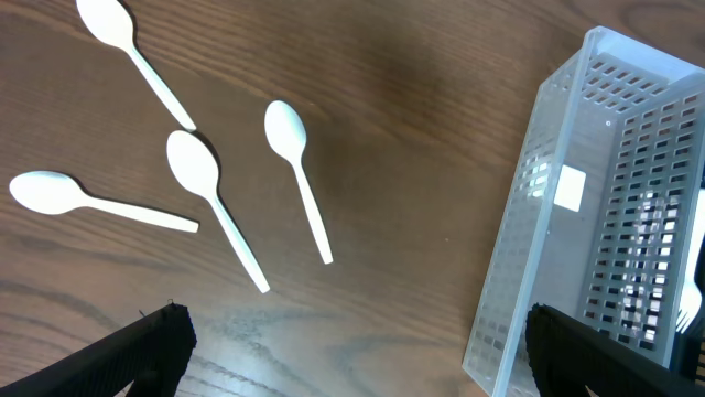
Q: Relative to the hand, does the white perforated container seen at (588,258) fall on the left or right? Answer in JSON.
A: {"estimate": "right"}
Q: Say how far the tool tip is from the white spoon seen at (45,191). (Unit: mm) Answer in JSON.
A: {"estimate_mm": 358}
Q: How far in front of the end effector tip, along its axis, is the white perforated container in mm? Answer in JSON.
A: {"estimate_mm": 238}
